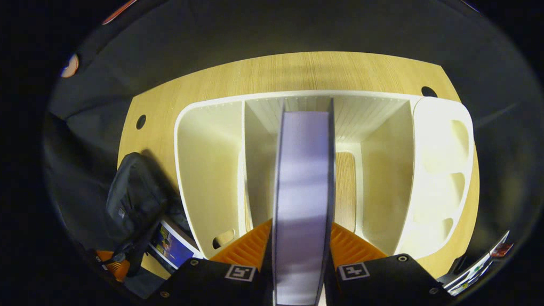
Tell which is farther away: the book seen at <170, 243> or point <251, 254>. The book seen at <170, 243>, by depth.
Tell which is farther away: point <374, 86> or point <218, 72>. Point <218, 72>, by depth.
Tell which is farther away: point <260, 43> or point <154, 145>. Point <154, 145>, by depth.
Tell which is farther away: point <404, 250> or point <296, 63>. Point <296, 63>, by depth.
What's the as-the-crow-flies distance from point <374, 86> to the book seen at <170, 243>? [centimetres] My estimate is 62.1 cm.
